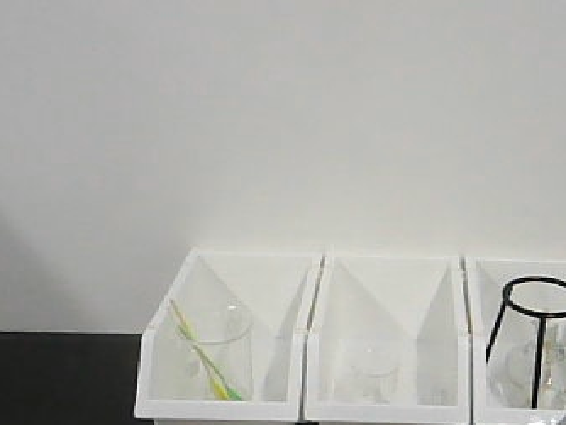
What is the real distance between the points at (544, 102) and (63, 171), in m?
0.538
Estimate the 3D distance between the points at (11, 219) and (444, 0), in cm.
55.3
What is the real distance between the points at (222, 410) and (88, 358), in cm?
27.3
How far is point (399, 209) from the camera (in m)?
0.938
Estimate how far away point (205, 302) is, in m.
0.969
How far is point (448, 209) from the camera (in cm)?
93.2
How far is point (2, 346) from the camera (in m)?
0.989
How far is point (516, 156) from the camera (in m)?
0.900
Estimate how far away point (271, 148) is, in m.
0.913
